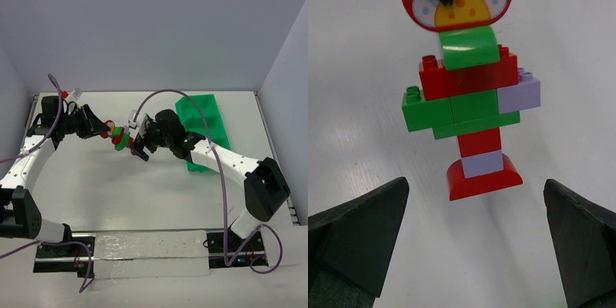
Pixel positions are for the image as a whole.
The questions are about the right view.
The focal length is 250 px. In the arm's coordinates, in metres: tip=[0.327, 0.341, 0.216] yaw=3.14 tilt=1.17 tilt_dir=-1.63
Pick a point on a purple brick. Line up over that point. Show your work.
Purple brick: pixel (482, 164)
Going straight down, the gripper lands at: (469, 194)
Gap right in the image ≈ 0.008 m
Gap up in the image ≈ 0.021 m
Image right, in the arm's axes = (cos(yaw), sin(yaw)) = (cos(3.14), sin(3.14)) = (-1.000, 0.002)
Image up, in the arm's axes = (-sin(yaw), cos(yaw)) = (-0.002, -1.000)
Move = gap right · image right + gap up · image up = 0.008 · (-1.000, 0.002) + 0.021 · (-0.002, -1.000) = (-0.008, -0.021) m
New position = tip + move = (0.327, 0.341) + (-0.008, -0.021) = (0.319, 0.320) m
Distance to move = √((-0.008)² + (-0.021)²) = 0.022 m
Already lined up (within 0.02 m)? 0.022 ≥ 0.02, so no
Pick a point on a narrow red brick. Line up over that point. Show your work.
Narrow red brick: pixel (479, 142)
Going straight down, the gripper lands at: (469, 194)
Gap right in the image ≈ 0.005 m
Gap up in the image ≈ 0.034 m
Image right, in the arm's axes = (cos(yaw), sin(yaw)) = (cos(3.14), sin(3.14)) = (-1.000, 0.002)
Image up, in the arm's axes = (-sin(yaw), cos(yaw)) = (-0.002, -1.000)
Move = gap right · image right + gap up · image up = 0.005 · (-1.000, 0.002) + 0.034 · (-0.002, -1.000) = (-0.005, -0.034) m
New position = tip + move = (0.327, 0.341) + (-0.005, -0.034) = (0.322, 0.307) m
Distance to move = √((-0.005)² + (-0.034)²) = 0.034 m
Already lined up (within 0.02 m)? 0.034 ≥ 0.02, so no
